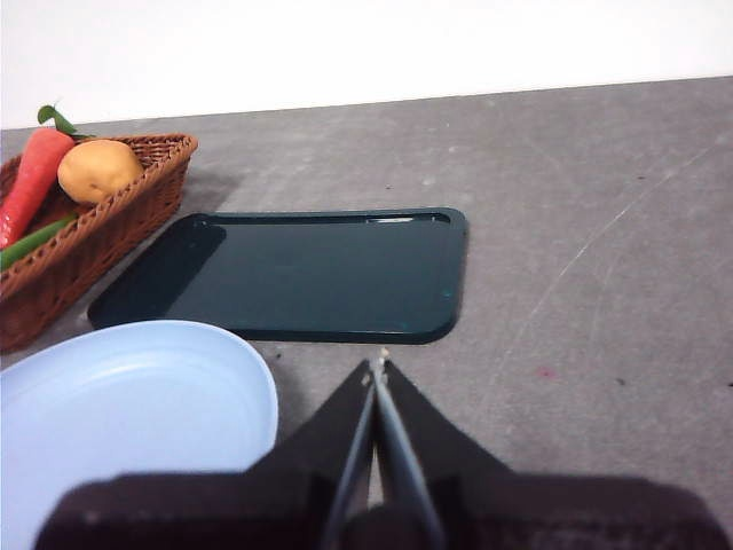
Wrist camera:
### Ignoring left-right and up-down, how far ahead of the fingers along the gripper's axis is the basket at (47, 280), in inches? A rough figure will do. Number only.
8

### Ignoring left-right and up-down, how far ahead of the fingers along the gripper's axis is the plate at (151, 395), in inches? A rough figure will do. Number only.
6

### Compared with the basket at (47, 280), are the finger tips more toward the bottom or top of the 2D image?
Bottom

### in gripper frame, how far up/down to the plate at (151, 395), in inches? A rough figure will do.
down: 4

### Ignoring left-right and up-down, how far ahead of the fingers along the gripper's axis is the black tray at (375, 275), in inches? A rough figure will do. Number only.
9

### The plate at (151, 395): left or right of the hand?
left

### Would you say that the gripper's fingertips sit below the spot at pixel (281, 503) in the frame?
No

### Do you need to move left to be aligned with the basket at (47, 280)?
Yes

